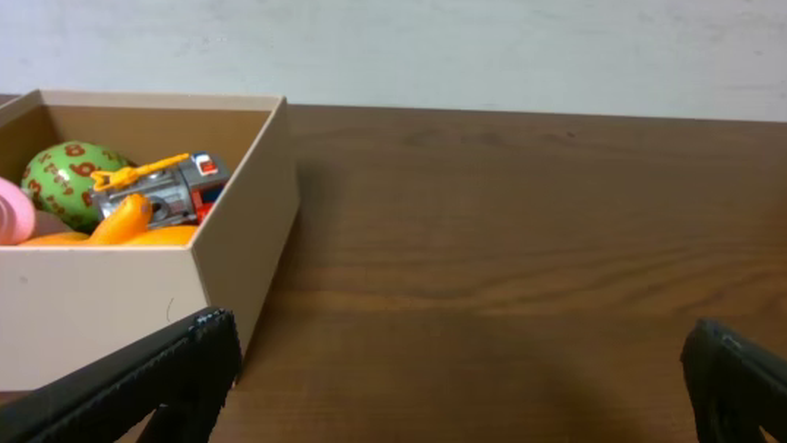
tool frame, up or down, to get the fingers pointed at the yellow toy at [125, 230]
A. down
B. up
A.
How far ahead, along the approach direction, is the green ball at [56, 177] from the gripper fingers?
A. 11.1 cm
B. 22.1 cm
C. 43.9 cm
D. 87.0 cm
B.
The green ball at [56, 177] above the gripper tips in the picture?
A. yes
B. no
A.
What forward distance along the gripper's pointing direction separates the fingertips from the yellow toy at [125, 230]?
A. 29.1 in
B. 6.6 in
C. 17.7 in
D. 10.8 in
B.
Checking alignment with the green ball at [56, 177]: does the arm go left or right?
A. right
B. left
B.
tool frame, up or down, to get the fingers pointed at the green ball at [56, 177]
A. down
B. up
A.
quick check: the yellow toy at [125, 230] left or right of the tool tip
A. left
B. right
A.
